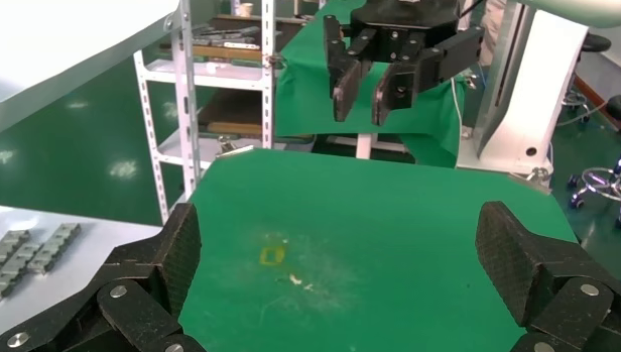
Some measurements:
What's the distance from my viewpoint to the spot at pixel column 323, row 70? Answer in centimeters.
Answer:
139 cm
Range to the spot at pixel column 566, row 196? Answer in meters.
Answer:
2.28 m
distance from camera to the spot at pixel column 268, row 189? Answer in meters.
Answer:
0.73 m
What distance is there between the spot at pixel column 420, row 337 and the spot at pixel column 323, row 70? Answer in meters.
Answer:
1.03 m
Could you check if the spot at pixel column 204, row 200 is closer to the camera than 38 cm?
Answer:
No
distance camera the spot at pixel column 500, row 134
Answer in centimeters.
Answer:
207 cm
